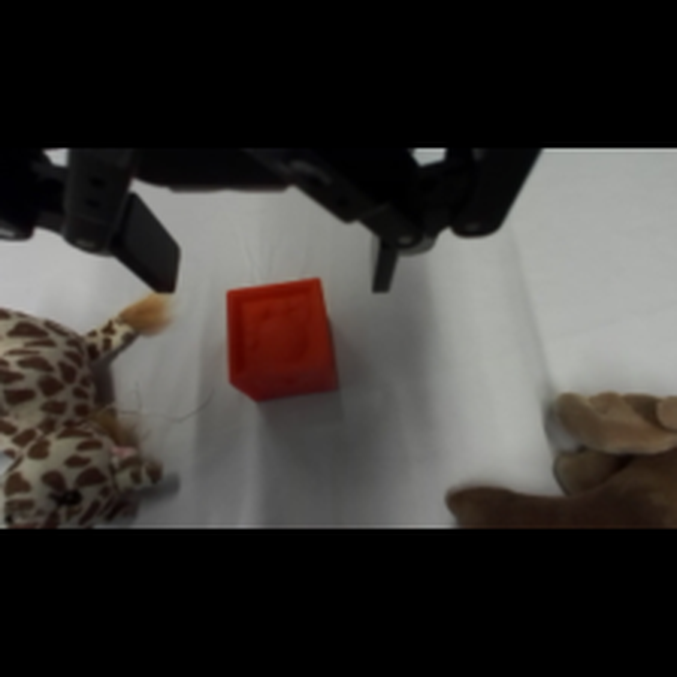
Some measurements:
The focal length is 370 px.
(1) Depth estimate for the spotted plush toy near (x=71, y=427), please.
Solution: Looking through the camera, the spotted plush toy near (x=71, y=427) is about 20.0 centimetres away.
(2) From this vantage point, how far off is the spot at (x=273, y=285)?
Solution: In camera coordinates, the spot at (x=273, y=285) has a depth of 21.5 centimetres.
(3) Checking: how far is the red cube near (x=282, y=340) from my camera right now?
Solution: Along the camera's viewing axis, the red cube near (x=282, y=340) is 20.1 centimetres out.
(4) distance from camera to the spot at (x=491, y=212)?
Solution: The range from the camera to the spot at (x=491, y=212) is 9.6 centimetres.
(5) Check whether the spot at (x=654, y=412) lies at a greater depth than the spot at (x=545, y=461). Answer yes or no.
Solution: No
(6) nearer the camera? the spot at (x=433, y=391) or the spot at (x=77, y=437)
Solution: From the camera's viewpoint, the closer of the spot at (x=433, y=391) and the spot at (x=77, y=437) is the spot at (x=77, y=437).
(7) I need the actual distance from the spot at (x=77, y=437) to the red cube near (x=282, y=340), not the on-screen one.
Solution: The distance of the spot at (x=77, y=437) from the red cube near (x=282, y=340) is about 12.0 centimetres.
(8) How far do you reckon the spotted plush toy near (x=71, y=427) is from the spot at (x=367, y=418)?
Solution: The straight-line distance between the spotted plush toy near (x=71, y=427) and the spot at (x=367, y=418) is 16.9 centimetres.
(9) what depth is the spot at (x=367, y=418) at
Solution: The camera sees the spot at (x=367, y=418) at a depth of 23.6 centimetres.
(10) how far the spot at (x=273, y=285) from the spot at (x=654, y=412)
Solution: The 3D distance between the spot at (x=273, y=285) and the spot at (x=654, y=412) comes to 21.2 centimetres.
